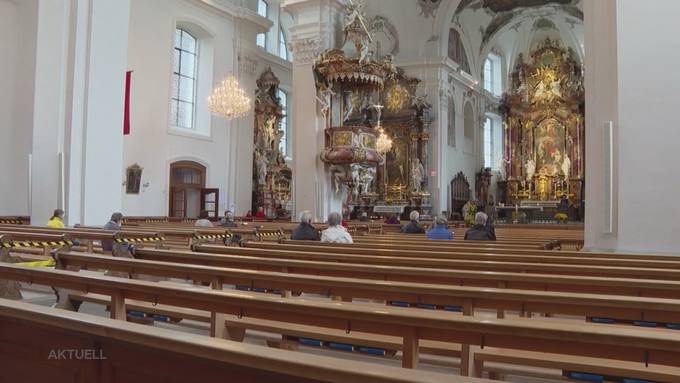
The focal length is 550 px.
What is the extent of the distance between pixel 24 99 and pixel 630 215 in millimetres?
13865

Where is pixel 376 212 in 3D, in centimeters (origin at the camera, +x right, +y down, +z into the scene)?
(134, 77, 2019)

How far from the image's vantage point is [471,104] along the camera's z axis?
1039 inches

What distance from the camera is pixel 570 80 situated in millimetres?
27906

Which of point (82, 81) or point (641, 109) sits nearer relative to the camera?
point (641, 109)

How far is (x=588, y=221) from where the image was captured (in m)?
7.32

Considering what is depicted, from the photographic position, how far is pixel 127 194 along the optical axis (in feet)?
52.2

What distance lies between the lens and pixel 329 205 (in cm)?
1648

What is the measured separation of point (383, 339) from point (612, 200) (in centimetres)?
524

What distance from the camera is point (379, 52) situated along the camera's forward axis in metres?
21.8

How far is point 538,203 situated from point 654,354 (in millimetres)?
25145

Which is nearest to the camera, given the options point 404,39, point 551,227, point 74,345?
point 74,345

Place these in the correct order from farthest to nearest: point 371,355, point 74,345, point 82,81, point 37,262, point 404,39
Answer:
point 404,39, point 82,81, point 37,262, point 371,355, point 74,345

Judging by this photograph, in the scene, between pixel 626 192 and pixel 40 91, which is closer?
pixel 626 192

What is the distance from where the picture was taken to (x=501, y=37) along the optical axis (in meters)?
28.7

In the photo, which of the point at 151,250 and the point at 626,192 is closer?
the point at 151,250

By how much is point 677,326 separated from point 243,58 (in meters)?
18.5

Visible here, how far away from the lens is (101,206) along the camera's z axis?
1027 cm

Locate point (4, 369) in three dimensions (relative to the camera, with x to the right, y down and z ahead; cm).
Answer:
(-115, 61, 189)

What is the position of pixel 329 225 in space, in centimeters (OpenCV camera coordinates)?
(-14, 44, 714)

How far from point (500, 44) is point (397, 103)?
9.95 metres

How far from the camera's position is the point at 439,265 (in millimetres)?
4176

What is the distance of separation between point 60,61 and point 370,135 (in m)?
8.71
